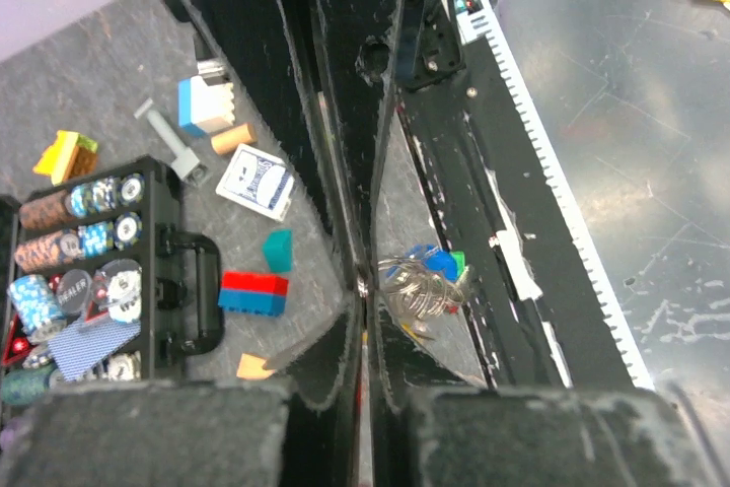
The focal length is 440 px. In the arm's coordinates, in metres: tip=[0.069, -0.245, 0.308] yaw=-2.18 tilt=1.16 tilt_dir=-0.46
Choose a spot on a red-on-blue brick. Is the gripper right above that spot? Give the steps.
Red-on-blue brick: at (239, 281)
Going straight down, the gripper lands at: (466, 336)
Offset right in the image ≈ -0.229 m
Offset up in the image ≈ 0.061 m
Image right, in the arm's axes = (cos(yaw), sin(yaw)) = (cos(-2.18), sin(-2.18)) = (-0.572, -0.820)
Image up, in the arm's axes = (-sin(yaw), cos(yaw)) = (0.820, -0.572)
Move = offset right · image right + offset up · image up = -0.229 · (-0.572, -0.820) + 0.061 · (0.820, -0.572) = (0.181, 0.153) m
Target = tip + move = (0.069, -0.245) + (0.181, 0.153) = (0.250, -0.092) m
Length of the move = √(0.181² + 0.153²) = 0.237 m
Lined up (within 0.02 m)? 0.237 ≥ 0.02, so no
